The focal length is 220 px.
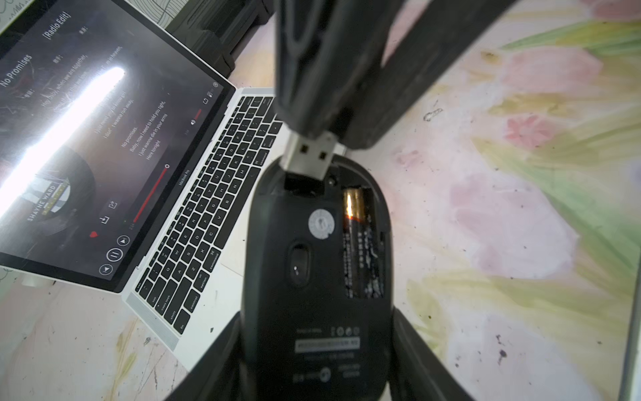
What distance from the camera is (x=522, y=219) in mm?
154

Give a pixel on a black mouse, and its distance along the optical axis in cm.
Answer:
(312, 278), 7.8 cm

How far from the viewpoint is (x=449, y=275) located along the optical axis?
0.158 m

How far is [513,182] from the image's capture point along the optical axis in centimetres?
16.4

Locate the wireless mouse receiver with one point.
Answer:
(310, 156)

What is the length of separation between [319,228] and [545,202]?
169 mm

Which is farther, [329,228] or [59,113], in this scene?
[59,113]

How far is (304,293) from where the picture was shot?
7.6cm

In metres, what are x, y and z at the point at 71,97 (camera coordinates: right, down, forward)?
(-0.274, -0.102, 0.251)

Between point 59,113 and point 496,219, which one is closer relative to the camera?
point 496,219

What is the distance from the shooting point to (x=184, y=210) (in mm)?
286

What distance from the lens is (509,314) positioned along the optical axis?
138mm

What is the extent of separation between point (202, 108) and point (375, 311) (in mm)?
343

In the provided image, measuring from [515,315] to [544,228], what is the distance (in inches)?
2.23

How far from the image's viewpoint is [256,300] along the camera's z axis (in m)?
0.072

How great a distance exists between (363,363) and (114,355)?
1.046 feet

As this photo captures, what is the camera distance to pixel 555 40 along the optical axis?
0.193 metres

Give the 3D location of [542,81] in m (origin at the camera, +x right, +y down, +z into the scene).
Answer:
(0.185, -0.087, 0.184)

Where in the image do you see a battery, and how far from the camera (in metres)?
(353,214), 0.092 metres

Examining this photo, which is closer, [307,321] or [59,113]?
[307,321]
